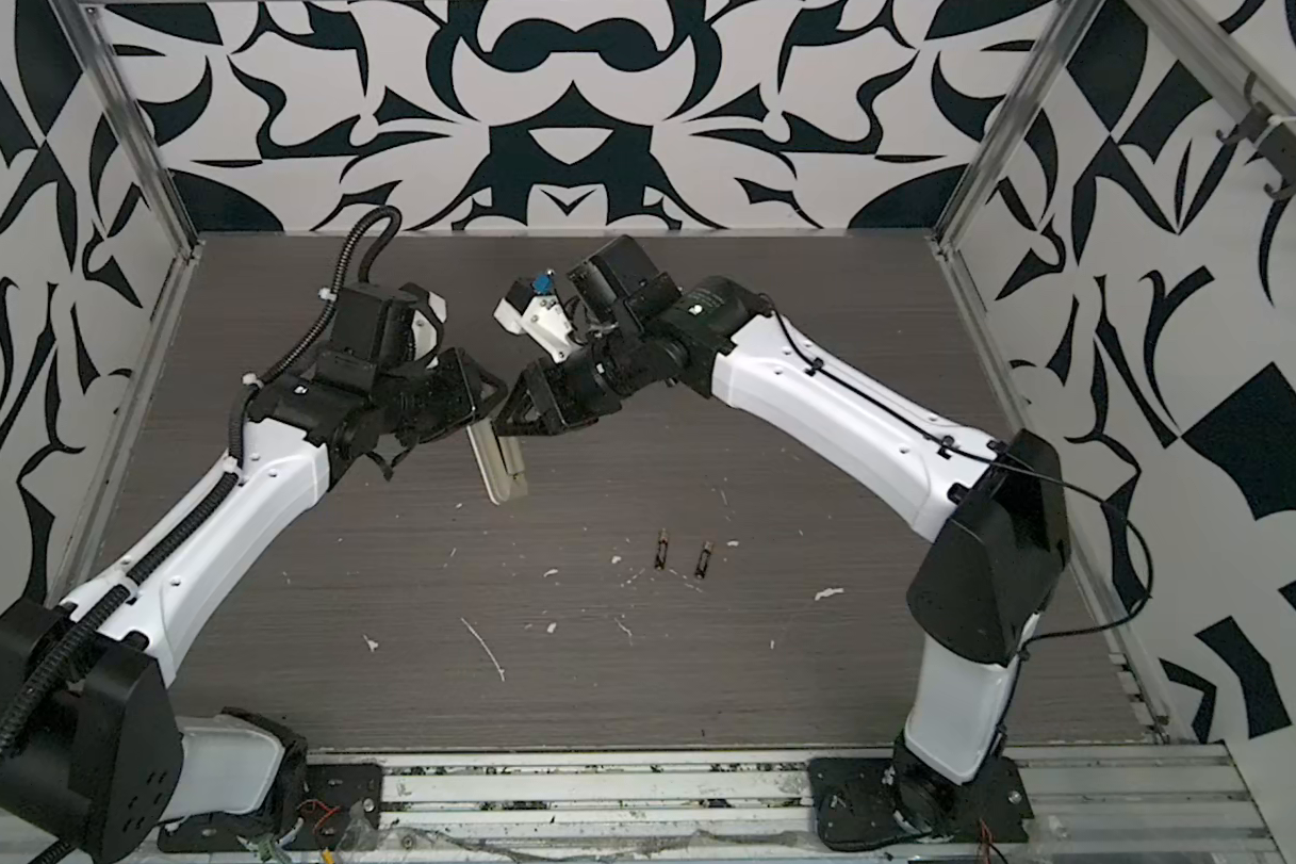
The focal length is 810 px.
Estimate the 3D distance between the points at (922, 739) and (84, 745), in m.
0.596
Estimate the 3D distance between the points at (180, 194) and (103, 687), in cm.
95.2
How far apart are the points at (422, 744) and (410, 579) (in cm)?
17.1
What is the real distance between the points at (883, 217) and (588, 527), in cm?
69.1
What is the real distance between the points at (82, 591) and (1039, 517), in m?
0.558
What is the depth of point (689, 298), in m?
0.611
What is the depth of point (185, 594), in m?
0.454
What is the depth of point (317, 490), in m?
0.566
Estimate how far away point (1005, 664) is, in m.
0.493
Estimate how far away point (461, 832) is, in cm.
74.0
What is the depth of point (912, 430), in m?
0.508
